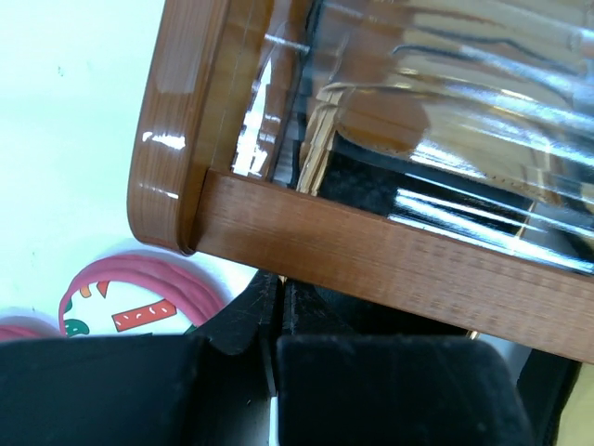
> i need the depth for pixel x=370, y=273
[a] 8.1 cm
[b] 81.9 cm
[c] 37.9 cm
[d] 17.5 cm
[a]
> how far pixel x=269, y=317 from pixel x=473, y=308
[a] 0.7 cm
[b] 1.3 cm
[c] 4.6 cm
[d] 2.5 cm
[c]
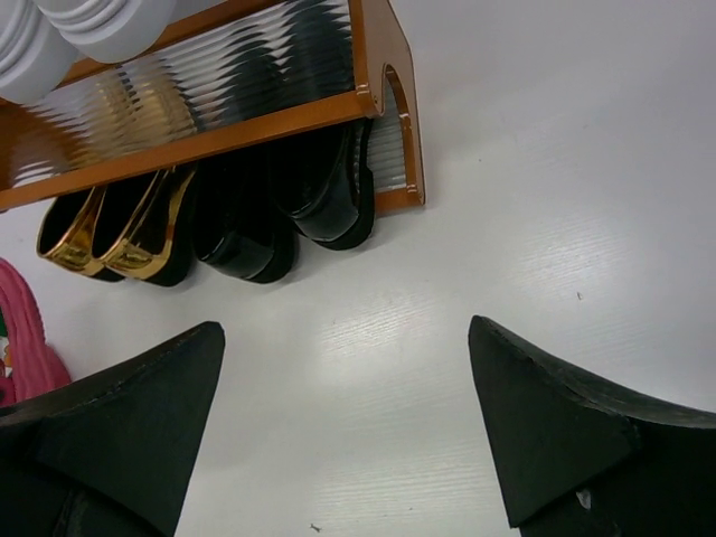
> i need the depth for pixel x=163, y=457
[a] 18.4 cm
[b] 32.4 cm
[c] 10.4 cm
[c]
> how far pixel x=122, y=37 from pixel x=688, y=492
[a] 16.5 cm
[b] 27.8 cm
[b]
